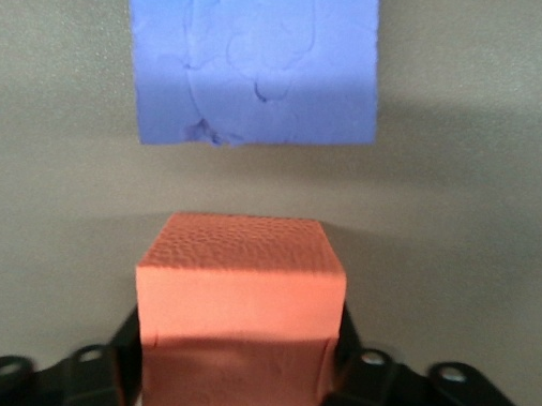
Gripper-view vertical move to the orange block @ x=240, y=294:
up
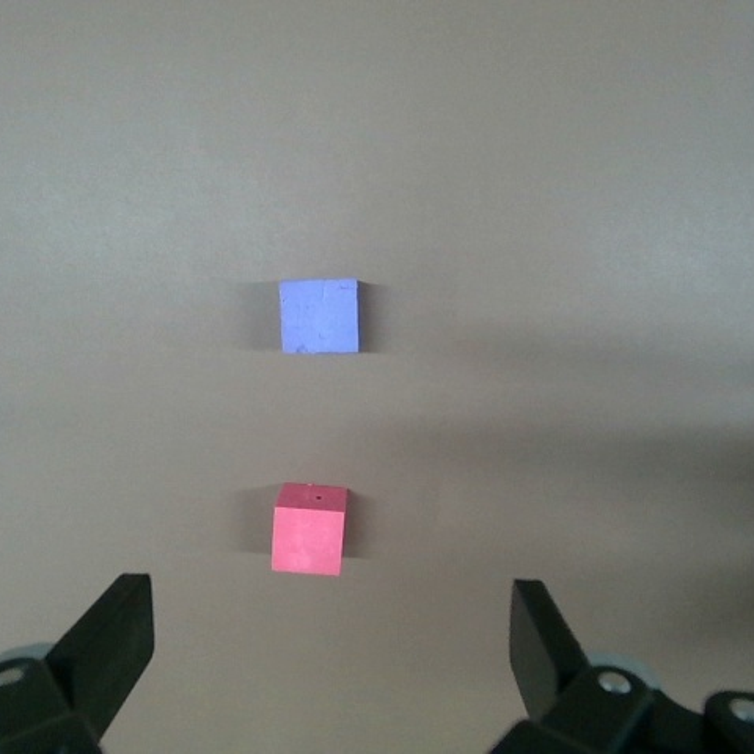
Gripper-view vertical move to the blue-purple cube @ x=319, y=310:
up
